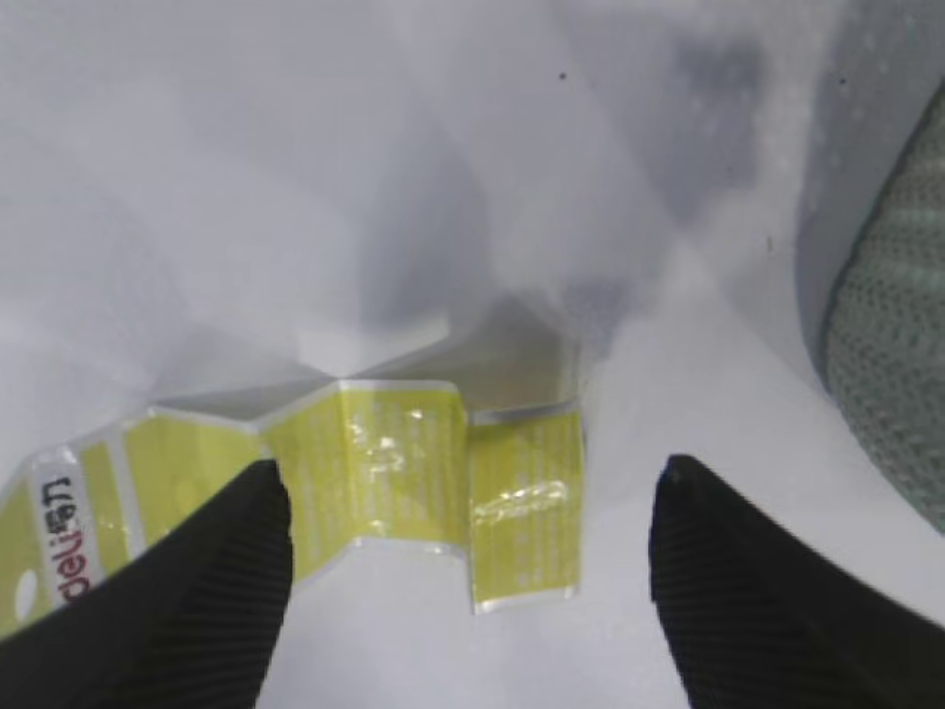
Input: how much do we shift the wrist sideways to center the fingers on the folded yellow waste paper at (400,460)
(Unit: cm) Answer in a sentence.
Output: The lateral shift required before the jaws line up with the folded yellow waste paper at (400,460) is 1.4 cm to the left.
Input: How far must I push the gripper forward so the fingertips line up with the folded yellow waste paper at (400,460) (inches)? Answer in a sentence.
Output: The fingertips would come level with the folded yellow waste paper at (400,460) after a forward move of 1.0 in.
